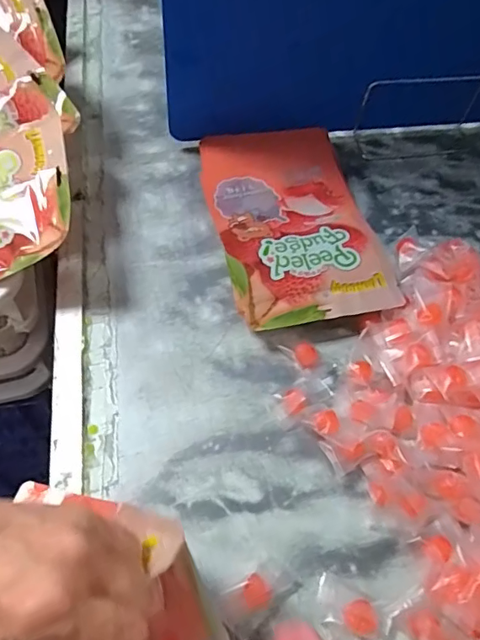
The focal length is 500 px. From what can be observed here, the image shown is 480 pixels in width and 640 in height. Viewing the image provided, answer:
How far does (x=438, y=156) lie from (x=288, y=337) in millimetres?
339

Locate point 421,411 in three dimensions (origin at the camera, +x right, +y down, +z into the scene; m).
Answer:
(0.153, 0.077, 0.420)

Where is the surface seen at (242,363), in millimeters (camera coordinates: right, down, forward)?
(2, 40, 457)

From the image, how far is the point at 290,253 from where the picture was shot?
1.586 ft

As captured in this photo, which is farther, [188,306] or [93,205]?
[93,205]

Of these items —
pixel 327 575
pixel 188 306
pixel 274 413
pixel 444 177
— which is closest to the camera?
pixel 327 575

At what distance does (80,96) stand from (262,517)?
55.5 cm

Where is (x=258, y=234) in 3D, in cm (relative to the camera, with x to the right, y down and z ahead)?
(1.8, -8.6, 50.3)

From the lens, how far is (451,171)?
2.021ft

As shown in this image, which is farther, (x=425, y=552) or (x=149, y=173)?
(x=149, y=173)

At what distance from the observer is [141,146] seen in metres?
0.603

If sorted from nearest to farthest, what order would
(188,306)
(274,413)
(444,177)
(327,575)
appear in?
(327,575), (274,413), (188,306), (444,177)

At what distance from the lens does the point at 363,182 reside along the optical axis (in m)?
0.593

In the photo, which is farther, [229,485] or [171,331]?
[171,331]

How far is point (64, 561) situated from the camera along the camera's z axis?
0.202 m

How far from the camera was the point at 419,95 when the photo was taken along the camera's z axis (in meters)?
0.603

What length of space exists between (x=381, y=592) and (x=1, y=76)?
0.590 meters

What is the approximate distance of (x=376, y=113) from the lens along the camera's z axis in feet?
2.020

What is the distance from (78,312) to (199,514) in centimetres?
21.7

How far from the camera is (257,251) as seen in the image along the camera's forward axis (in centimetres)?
48.3

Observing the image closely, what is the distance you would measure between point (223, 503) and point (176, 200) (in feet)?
1.084

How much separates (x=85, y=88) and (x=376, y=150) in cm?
38.5

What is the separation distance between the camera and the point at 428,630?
33.9 centimetres
